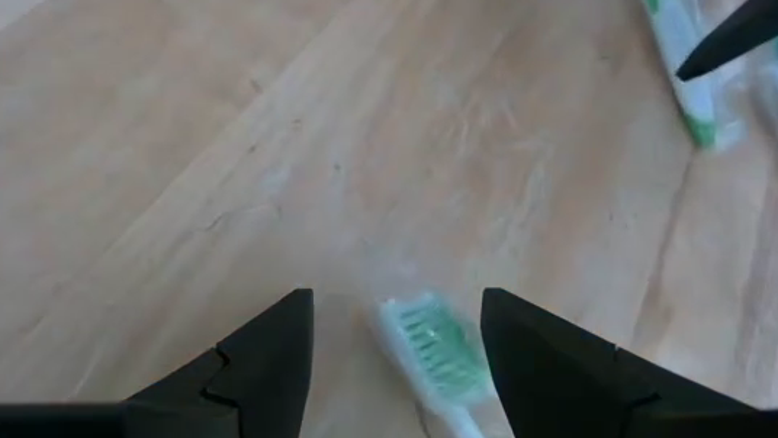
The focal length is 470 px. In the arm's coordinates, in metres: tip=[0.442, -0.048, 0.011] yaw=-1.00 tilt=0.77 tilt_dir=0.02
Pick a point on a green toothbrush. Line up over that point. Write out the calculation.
Green toothbrush: at (440, 363)
Spot straight below the gripper: (383, 307)
Gap right in the image ≈ 0.014 m
Gap up in the image ≈ -0.013 m
Image right, in the arm's axes = (cos(yaw), sin(yaw)) = (cos(-1.00), sin(-1.00)) = (0.540, -0.841)
Image up, in the arm's axes = (-sin(yaw), cos(yaw)) = (0.841, 0.540)
Move = gap right × image right + gap up × image up = 0.014 × (0.540, -0.841) + (-0.013) × (0.841, 0.540) = (-0.003, -0.019) m
New position = tip + move = (0.442, -0.048) + (-0.003, -0.019) = (0.439, -0.067) m
Distance to move = √((-0.003)² + (-0.019)²) = 0.019 m
Already lined up (within 0.02 m)? 0.019 < 0.02, so yes
